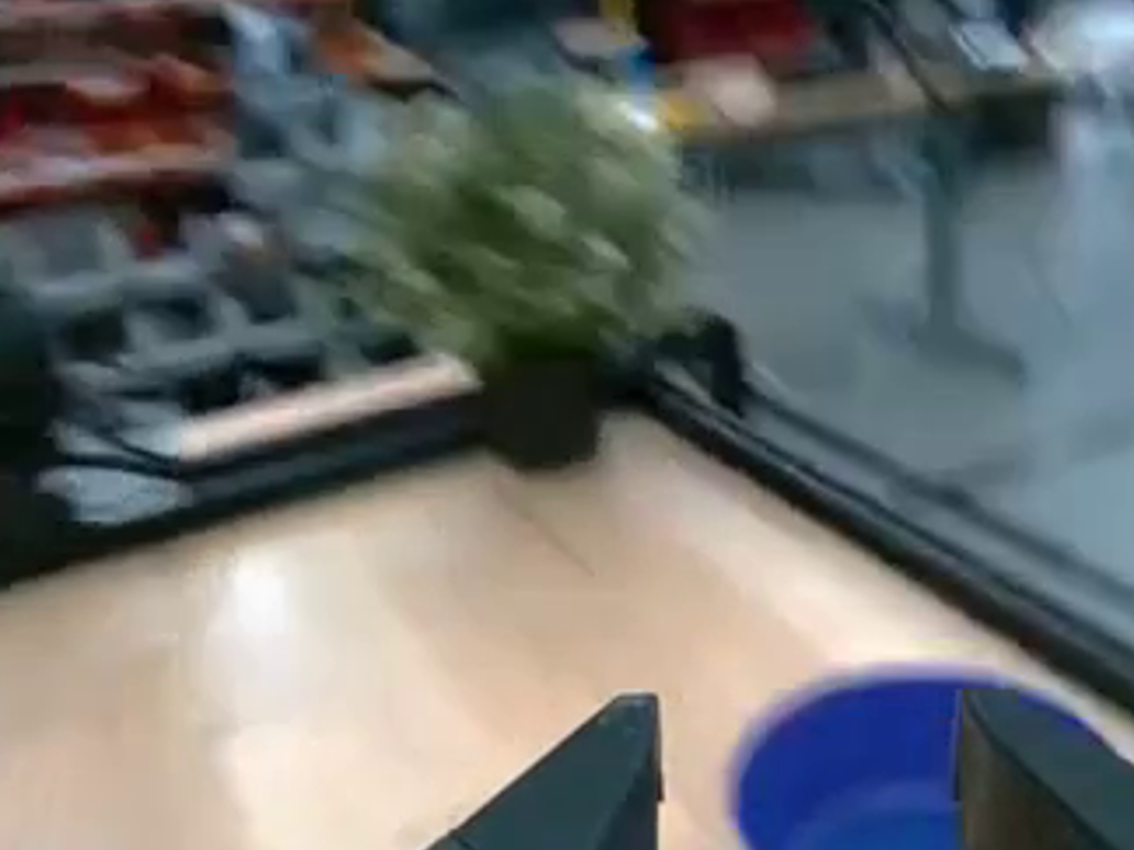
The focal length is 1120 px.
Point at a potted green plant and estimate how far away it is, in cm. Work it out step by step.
Pixel: (530, 218)
Opposite edges: (377, 170), (652, 330)
Size in pixels = √((652 − 377)² + (330 − 170)²) = 318 px
Physical size ≈ 16.6 cm
Depth = focal length × physical size / size in pixels = 1120 × 16.6 / 318 = 58.5 cm
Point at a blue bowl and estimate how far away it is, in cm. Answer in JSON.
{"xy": [841, 785], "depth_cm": 39.3}
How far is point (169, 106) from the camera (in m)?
2.12
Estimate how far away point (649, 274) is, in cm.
57.9
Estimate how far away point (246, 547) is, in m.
0.64
